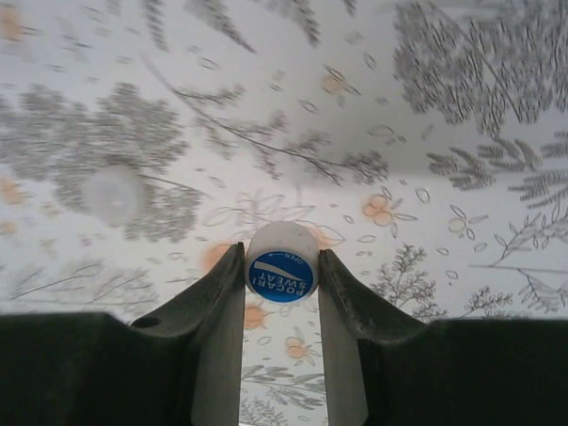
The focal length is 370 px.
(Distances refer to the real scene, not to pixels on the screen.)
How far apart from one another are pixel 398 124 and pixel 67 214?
0.197m

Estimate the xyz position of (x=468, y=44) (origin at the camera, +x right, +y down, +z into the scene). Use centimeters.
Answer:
(7.8, -7.1, 15.3)

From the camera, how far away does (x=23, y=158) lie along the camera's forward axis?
0.213m

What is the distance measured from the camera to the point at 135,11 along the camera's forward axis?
170mm

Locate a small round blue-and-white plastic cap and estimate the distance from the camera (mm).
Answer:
[280, 277], 131 mm

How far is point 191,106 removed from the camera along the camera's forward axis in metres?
0.184

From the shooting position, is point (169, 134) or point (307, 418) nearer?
point (169, 134)

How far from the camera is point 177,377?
4.4 cm

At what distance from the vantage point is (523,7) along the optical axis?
14.4 centimetres

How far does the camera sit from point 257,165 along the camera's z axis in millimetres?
191

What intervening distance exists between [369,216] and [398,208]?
15mm

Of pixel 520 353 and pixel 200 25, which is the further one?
pixel 200 25

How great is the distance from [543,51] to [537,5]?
1.8 cm

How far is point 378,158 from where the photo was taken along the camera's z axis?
0.179 metres

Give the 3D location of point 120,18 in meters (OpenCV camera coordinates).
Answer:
(-0.077, -0.092, 0.173)

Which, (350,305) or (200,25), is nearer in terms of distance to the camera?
(350,305)

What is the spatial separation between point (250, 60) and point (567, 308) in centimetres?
20.8

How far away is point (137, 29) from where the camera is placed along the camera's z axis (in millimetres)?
173
